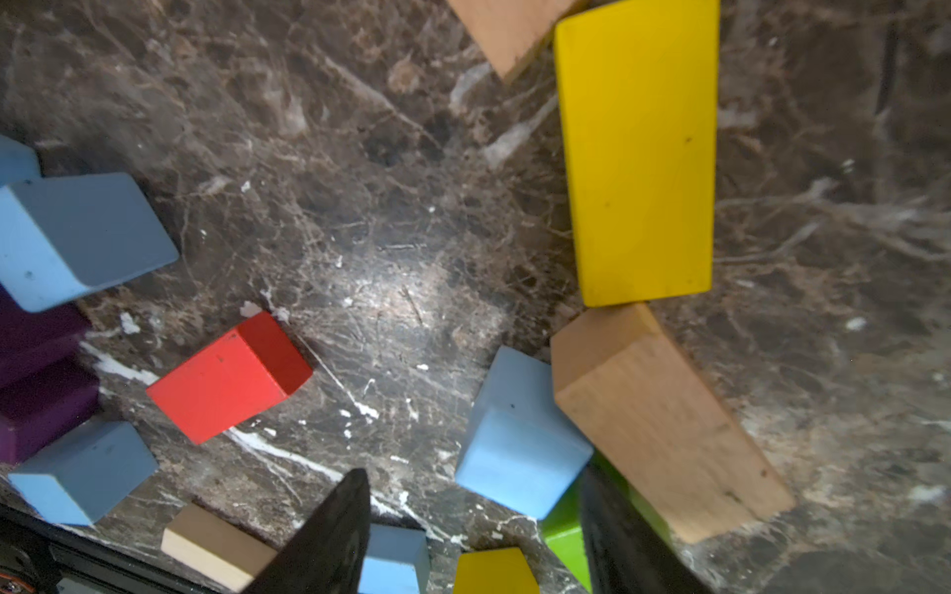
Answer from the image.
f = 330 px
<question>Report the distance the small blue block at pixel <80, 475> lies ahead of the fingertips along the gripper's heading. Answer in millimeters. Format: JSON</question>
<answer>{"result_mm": 35}</answer>
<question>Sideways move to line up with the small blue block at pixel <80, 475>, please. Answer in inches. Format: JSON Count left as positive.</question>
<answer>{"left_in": 6.9}</answer>
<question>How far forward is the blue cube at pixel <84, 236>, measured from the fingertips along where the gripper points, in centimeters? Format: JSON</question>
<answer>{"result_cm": 3.1}</answer>
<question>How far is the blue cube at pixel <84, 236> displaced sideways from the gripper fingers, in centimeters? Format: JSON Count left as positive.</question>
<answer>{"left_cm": 11.6}</answer>
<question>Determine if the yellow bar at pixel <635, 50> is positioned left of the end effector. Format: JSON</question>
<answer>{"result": false}</answer>
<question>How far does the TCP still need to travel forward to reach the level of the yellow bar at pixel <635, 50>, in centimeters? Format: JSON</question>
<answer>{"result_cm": 1.8}</answer>
